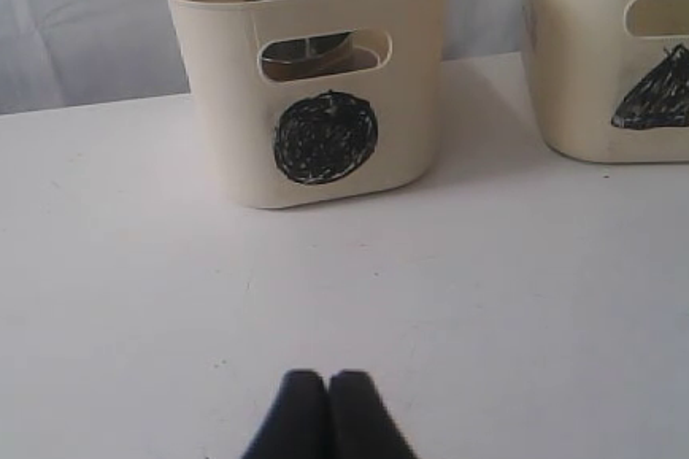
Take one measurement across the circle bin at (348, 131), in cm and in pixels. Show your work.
Real size ≈ 15.8 cm
Edges: (188, 72), (442, 36)
Apparent size = √((442 - 188)² + (72 - 36)²) = 257 px
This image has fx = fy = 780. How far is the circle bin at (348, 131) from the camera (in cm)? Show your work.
Depth = focal length · real size / apparent size = 780 · 15.8 / 257 = 48.0 cm
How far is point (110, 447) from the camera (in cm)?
35.8
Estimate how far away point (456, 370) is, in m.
0.380
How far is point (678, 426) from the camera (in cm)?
33.9
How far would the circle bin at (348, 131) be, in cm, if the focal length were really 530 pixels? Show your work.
Depth = focal length · real size / apparent size = 530 · 15.8 / 257 = 32.6 cm
